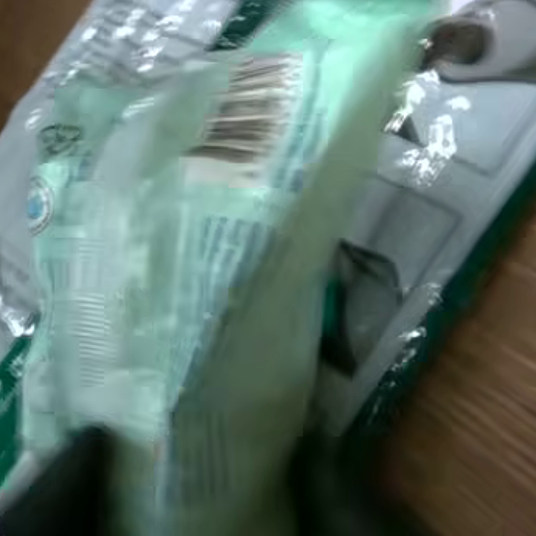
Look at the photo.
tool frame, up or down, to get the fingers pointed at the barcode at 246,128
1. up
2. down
1.

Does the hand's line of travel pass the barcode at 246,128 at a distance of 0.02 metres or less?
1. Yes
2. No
2.

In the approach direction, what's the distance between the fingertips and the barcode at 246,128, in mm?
7 millimetres.

